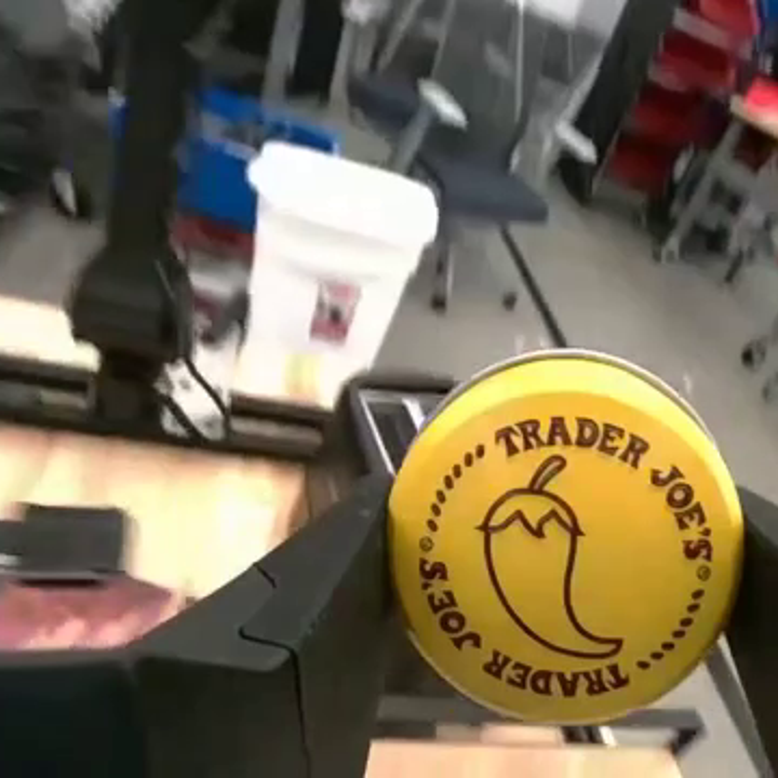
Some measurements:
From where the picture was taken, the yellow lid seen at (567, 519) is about 9 centimeters away.
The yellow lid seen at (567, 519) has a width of 4 centimeters.
